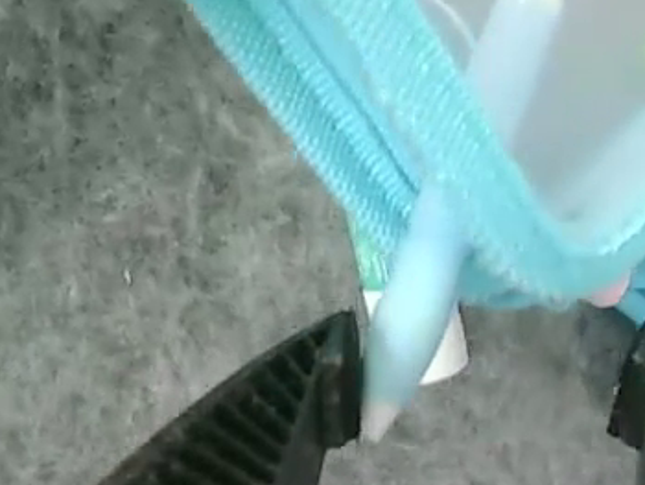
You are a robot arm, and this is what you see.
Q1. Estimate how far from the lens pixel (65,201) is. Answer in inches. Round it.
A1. Approximately 8 inches

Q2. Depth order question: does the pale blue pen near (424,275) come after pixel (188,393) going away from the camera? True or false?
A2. False

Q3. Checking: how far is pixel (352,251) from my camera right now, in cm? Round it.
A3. Approximately 19 centimetres

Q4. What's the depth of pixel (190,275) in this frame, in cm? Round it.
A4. Approximately 20 centimetres

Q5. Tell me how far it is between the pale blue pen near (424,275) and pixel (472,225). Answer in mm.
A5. Approximately 11 millimetres

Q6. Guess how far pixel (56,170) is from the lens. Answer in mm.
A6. Approximately 193 millimetres

